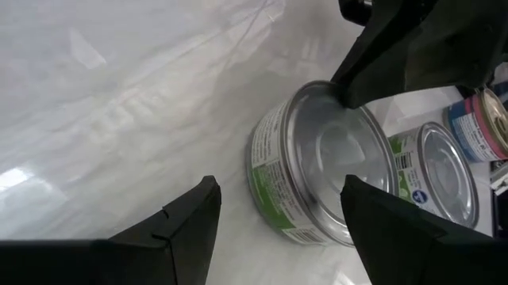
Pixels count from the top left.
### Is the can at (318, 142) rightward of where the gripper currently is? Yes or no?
Yes

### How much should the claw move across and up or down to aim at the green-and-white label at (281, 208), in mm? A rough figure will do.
right 1; down 13

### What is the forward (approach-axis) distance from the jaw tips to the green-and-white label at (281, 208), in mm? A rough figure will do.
5

